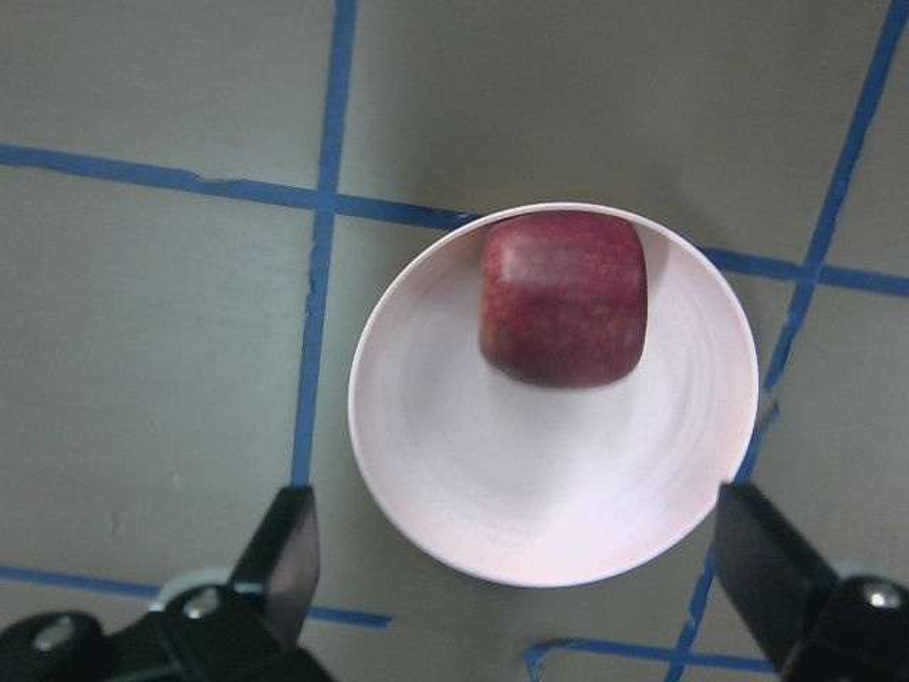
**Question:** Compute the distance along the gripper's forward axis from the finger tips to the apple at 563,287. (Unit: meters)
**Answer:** 0.104 m

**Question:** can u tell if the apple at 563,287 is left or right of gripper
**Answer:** right

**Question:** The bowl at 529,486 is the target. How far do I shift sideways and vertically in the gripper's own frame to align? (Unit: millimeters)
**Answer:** right 19 mm and down 83 mm

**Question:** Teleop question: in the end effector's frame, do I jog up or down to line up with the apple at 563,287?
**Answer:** up

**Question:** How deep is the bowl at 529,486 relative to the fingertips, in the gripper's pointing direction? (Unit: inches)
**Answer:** 7.6 in

